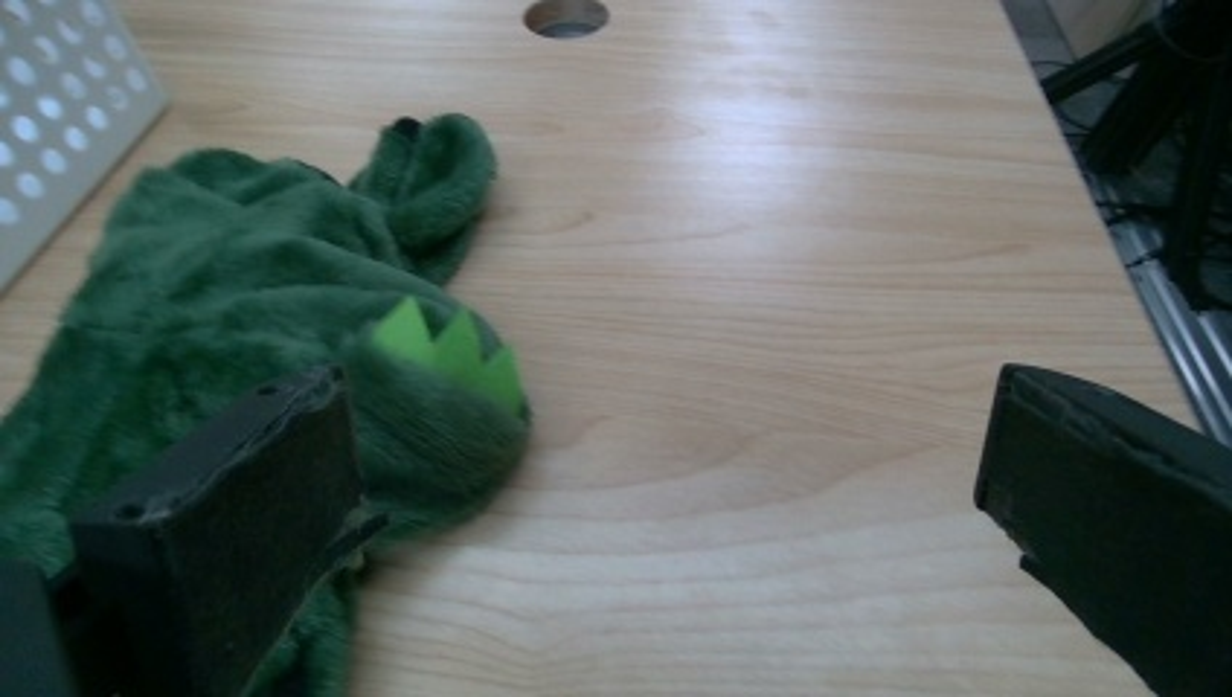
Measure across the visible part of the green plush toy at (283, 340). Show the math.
True size: about 12.6 cm
Edges: (40, 365), (480, 321)
Apparent size = sqrt((480 - 40)^2 + (365 - 321)^2) = 442 px
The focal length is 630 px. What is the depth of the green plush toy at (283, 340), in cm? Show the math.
Depth = focal length * true size / apparent size = 630 * 12.6 / 442 = 18.0 cm
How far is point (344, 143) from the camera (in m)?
0.30
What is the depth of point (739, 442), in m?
0.21
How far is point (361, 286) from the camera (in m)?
0.19
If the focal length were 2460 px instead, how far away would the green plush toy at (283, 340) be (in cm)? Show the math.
Depth = focal length * true size / apparent size = 2460 * 12.6 / 442 = 70.1 cm
